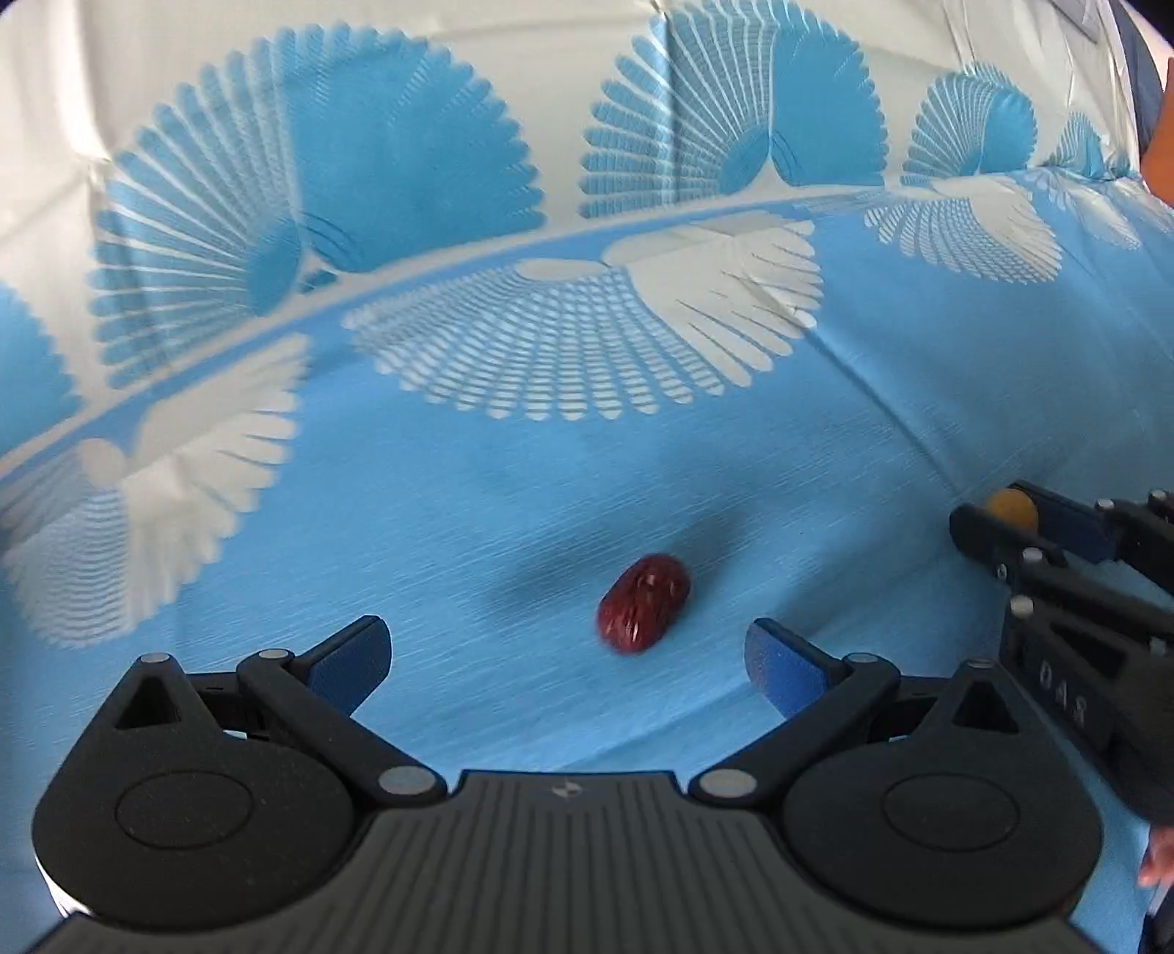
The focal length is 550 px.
Could you tell me whether the dark red wrinkled date at <642, 604> would fit into a gap 0.99 cm wide?
=> nope
